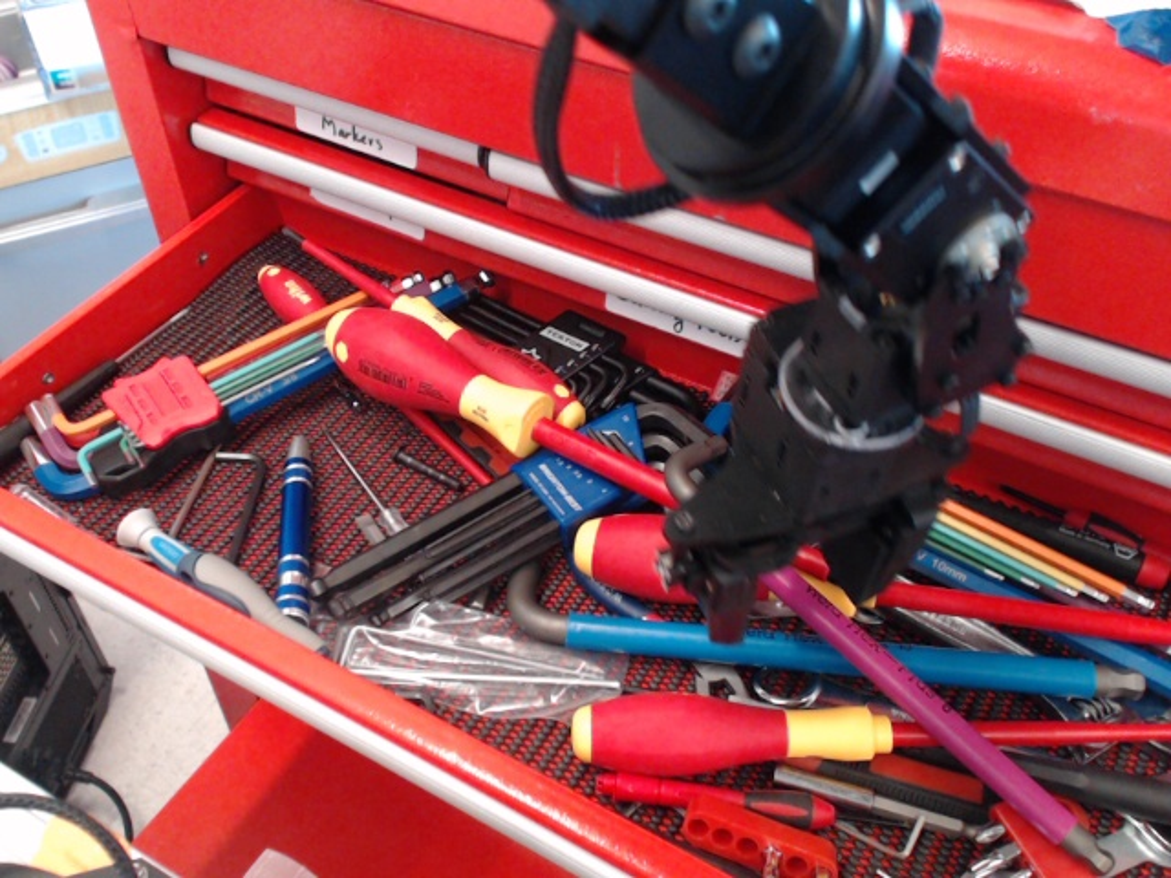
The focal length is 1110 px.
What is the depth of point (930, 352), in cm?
25.0
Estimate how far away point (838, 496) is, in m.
0.32
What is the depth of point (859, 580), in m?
0.38
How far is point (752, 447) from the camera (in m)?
0.34
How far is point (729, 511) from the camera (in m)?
0.33
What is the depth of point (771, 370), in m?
0.31
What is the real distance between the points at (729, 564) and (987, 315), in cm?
11.4
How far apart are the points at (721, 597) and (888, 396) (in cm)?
8.8
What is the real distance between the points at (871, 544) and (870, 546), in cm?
0.2
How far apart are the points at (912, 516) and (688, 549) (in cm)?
7.7
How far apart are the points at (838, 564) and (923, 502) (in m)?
0.05
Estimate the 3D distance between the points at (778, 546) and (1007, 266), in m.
0.13
